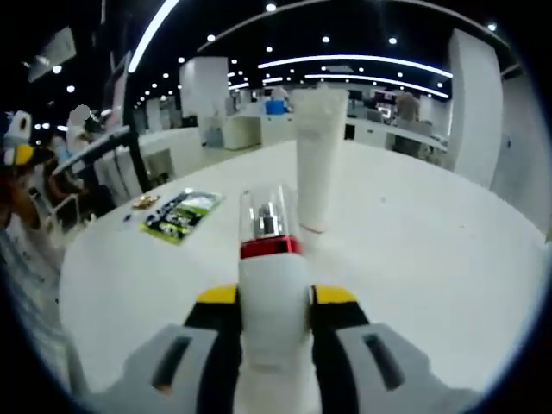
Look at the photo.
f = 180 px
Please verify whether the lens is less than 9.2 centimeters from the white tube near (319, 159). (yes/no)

No.

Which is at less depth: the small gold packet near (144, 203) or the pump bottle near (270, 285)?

The pump bottle.

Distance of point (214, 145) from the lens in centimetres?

397.2 centimeters.

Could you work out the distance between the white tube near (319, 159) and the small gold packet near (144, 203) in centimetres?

39.4 centimeters.

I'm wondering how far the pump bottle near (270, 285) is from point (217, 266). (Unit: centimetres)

14.2 centimeters.

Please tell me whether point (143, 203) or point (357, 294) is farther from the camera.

Point (143, 203).

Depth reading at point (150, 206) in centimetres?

33.3 centimeters.

